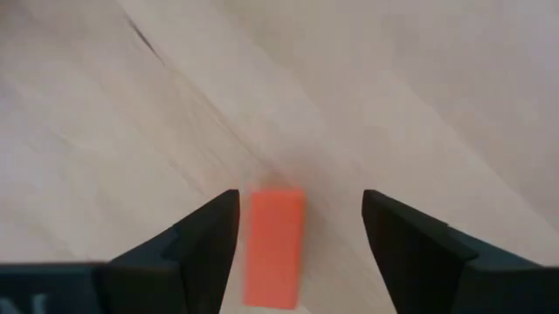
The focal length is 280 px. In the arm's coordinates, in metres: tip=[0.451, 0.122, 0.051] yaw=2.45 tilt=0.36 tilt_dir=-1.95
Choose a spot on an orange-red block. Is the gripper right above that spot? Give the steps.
Orange-red block: pixel (272, 247)
Going straight down, the gripper lands at: (307, 184)
Gap right in the image ≈ -0.016 m
Gap up in the image ≈ -0.028 m
Image right, in the arm's axes = (cos(yaw), sin(yaw)) = (cos(2.45), sin(2.45)) = (-0.770, 0.638)
Image up, in the arm's axes = (-sin(yaw), cos(yaw)) = (-0.638, -0.770)
Move = gap right × image right + gap up × image up = -0.016 × (-0.770, 0.638) + (-0.028) × (-0.638, -0.770) = (0.030, 0.011) m
New position = tip + move = (0.451, 0.122) + (0.030, 0.011) = (0.481, 0.133) m
Distance to move = √(0.030² + 0.011²) = 0.032 m
Lined up (within 0.02 m)? 0.032 ≥ 0.02, so no
